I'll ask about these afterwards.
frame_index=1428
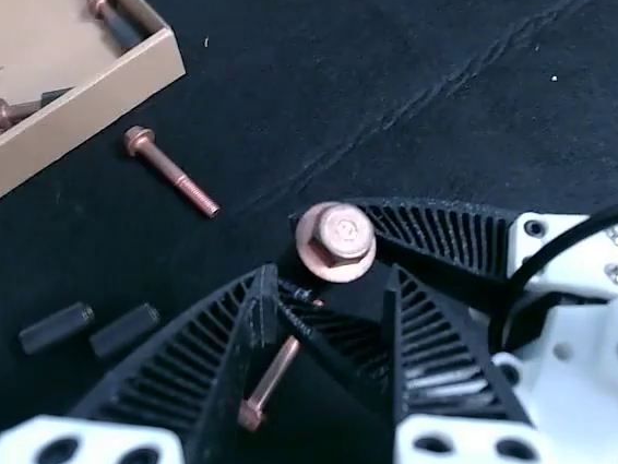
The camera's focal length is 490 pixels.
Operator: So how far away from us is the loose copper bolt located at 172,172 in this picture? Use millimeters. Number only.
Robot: 304
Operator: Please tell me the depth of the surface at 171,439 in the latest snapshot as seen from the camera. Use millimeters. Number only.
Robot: 74
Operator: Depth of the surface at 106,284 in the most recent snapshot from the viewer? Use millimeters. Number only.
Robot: 288
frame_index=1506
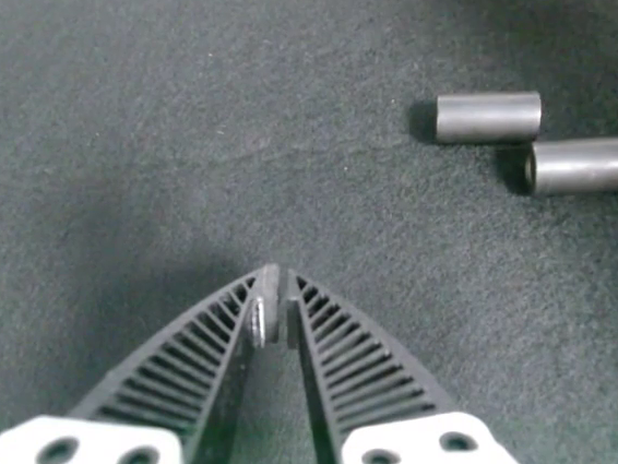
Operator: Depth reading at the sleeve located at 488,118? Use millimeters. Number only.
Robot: 169
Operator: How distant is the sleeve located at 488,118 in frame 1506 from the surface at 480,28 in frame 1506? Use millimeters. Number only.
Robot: 52
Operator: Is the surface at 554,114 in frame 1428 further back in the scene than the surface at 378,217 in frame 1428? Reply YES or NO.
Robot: YES.
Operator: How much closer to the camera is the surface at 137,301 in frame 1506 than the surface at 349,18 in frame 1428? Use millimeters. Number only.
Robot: 167
